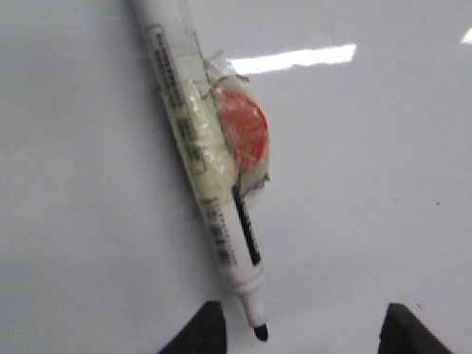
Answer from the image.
In the image from the wrist camera, what shift lines the gripper up on the marker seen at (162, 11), in mm?
Left: 42 millimetres, up: 75 millimetres.
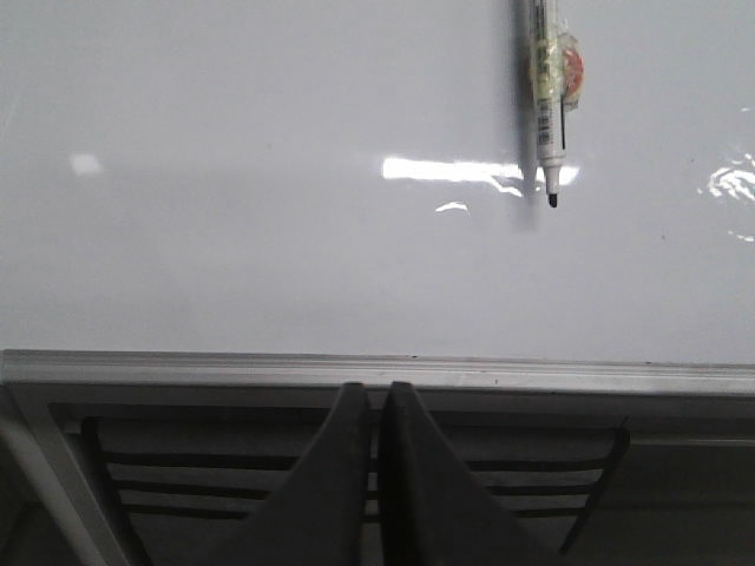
In the image from the wrist camera, what shift lines the gripper up on the marker, in mm?
Right: 89 millimetres, up: 67 millimetres.
